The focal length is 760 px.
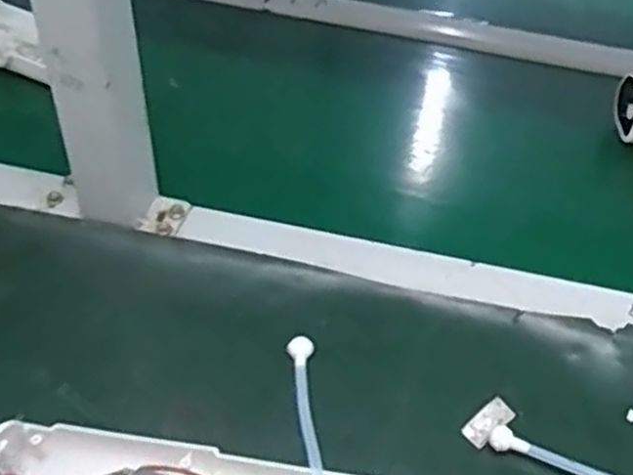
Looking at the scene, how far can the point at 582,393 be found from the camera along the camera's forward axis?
467 millimetres

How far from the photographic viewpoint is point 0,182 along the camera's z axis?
58.5 centimetres

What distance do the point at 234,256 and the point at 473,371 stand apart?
0.572 ft

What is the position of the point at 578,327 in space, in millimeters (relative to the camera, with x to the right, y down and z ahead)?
(174, 60, 494)

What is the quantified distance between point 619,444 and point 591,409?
26 mm

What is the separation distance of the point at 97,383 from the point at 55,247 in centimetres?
11.1

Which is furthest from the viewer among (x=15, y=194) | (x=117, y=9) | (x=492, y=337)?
(x=15, y=194)

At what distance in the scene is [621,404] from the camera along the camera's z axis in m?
0.46

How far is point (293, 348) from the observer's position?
46.8 centimetres

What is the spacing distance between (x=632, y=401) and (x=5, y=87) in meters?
0.56

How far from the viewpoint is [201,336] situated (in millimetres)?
480

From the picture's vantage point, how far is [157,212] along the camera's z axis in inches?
21.82

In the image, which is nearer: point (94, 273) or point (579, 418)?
point (579, 418)

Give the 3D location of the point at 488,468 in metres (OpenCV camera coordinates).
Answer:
(0.099, 0.131, 0.433)

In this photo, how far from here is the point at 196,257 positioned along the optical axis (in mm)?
517

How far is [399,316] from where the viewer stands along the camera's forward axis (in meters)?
0.50

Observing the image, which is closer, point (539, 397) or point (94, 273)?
point (539, 397)

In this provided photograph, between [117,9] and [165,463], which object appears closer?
[165,463]

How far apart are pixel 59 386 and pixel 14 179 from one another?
7.80 inches

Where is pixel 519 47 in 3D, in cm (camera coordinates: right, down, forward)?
(20.5, -19.2, 74.3)

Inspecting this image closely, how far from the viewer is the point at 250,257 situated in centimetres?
51.7

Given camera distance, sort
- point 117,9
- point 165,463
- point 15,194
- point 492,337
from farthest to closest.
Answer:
point 15,194
point 492,337
point 117,9
point 165,463

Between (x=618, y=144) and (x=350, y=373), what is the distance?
1.172ft
